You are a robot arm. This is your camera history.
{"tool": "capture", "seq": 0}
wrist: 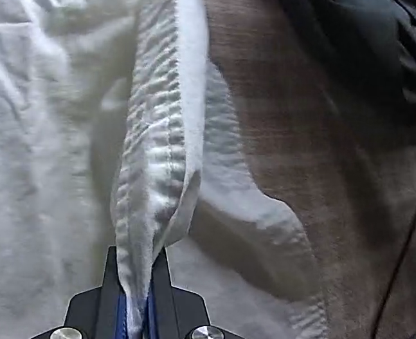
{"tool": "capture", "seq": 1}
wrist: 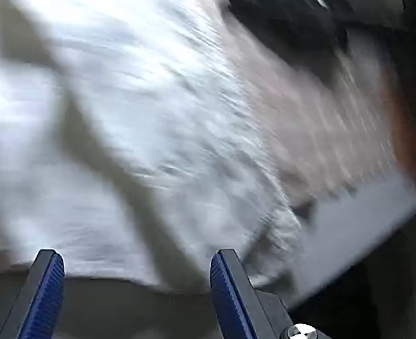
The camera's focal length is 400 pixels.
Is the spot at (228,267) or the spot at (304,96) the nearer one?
The spot at (228,267).
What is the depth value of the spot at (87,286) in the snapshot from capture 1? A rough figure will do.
~0.21 m.
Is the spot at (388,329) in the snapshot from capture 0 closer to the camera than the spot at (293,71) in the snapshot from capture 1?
Yes.
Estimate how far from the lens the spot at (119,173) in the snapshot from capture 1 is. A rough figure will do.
~0.24 m.
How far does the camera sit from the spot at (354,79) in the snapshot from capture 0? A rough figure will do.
~0.31 m.
